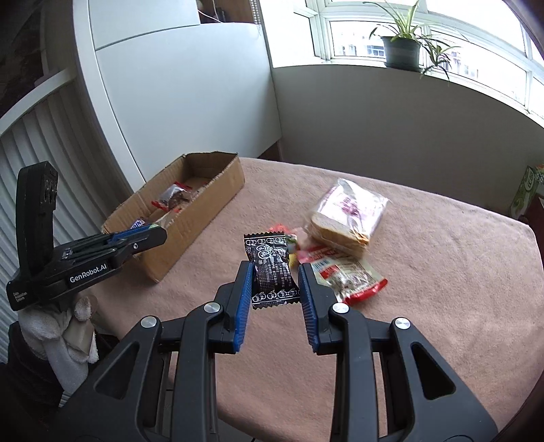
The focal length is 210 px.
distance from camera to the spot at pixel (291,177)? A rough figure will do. around 39 centimeters
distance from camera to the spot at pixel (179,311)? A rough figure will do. around 22 centimeters
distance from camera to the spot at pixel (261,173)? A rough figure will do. around 42 centimeters
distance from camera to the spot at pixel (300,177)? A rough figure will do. around 39 centimeters
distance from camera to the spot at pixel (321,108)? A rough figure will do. around 71 centimeters
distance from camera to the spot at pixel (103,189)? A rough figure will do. around 42 centimeters
